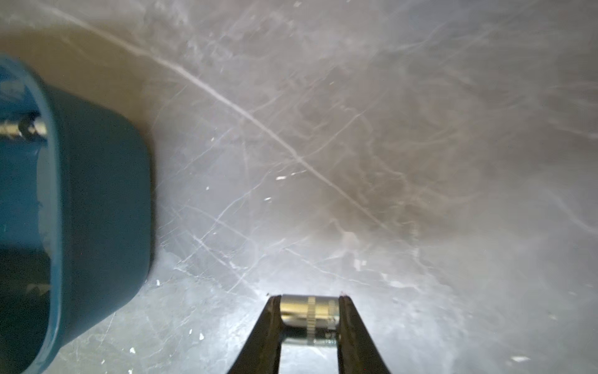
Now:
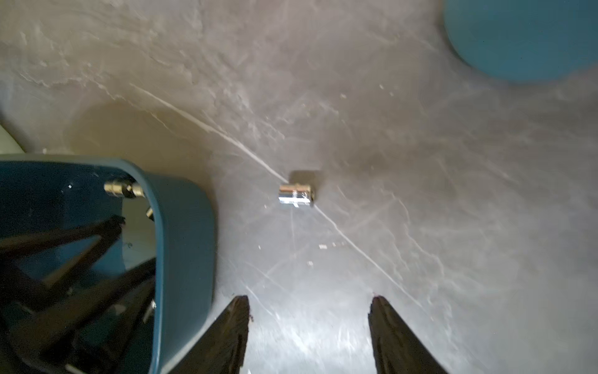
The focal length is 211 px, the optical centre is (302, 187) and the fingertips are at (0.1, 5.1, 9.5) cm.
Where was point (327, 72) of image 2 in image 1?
out of view
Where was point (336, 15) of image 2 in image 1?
out of view
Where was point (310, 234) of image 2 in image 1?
[265, 165]
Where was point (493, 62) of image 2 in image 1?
out of view
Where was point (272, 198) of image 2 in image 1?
[220, 128]
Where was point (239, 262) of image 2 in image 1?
[183, 209]
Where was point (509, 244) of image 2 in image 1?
[471, 152]
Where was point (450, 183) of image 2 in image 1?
[412, 92]
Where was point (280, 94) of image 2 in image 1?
[225, 6]
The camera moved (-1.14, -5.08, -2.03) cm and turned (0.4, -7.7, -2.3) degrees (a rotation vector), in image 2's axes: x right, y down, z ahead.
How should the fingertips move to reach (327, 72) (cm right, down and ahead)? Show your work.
Match in image 1: out of view, so can't triangulate
Estimated depth ≈ 17.2 cm
Right of the camera ≈ 2.0 cm
Down from the camera ≈ -8.8 cm
From the fingertips = (right, down, depth) − fingertips = (2.0, -8.8, 17.2) − (0.1, 5.1, 9.5) = (1.9, -13.9, 7.7) cm
Would the fingertips close on that exact spot? no
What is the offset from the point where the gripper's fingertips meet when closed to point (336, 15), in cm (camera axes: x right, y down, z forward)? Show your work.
Match in image 1: out of view, so can't triangulate
Estimated depth ≈ 17.0 cm
Right of the camera ≈ 2.7 cm
Down from the camera ≈ -13.0 cm
From the fingertips = (right, down, depth) − fingertips = (2.7, -13.0, 17.0) − (0.1, 5.1, 9.5) = (2.6, -18.1, 7.5) cm
Would the fingertips close on that exact spot? no
